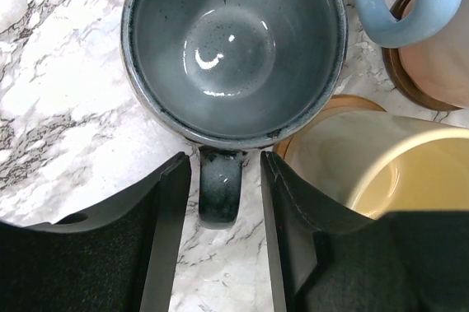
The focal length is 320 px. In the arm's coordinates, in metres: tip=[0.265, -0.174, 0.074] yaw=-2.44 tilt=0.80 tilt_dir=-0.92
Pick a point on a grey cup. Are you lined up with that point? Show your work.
Grey cup: pixel (234, 21)
Going straight down, the gripper lands at: (224, 158)
Gap right in the image: about 0.004 m
Gap up in the image: about 0.062 m
Image right, in the arm's axes = (cos(yaw), sin(yaw)) = (cos(-2.44), sin(-2.44)) = (-0.764, -0.645)
Image up, in the arm's axes = (-sin(yaw), cos(yaw)) = (0.645, -0.764)
Move = gap right * image right + gap up * image up = 0.004 * (-0.764, -0.645) + 0.062 * (0.645, -0.764) = (0.037, -0.050) m
Goal = tip + move = (0.265, -0.174) + (0.037, -0.050) = (0.302, -0.224) m
Distance to move = sqrt(0.037^2 + (-0.050)^2) = 0.062 m
Lined up (within 0.02 m)? 0.062 >= 0.02, so no
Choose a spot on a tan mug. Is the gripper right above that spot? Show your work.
Tan mug: pixel (379, 161)
Going straight down, the gripper lands at: (224, 158)
Gap right in the image: about 0.052 m
Gap up in the image: about 0.007 m
Image right, in the arm's axes = (cos(yaw), sin(yaw)) = (cos(-2.44), sin(-2.44)) = (-0.764, -0.645)
Image up, in the arm's axes = (-sin(yaw), cos(yaw)) = (0.645, -0.764)
Move = gap right * image right + gap up * image up = 0.052 * (-0.764, -0.645) + 0.007 * (0.645, -0.764) = (-0.035, -0.039) m
Goal = tip + move = (0.265, -0.174) + (-0.035, -0.039) = (0.230, -0.213) m
Distance to move = sqrt((-0.035)^2 + (-0.039)^2) = 0.052 m
Lined up (within 0.02 m)? 0.052 >= 0.02, so no
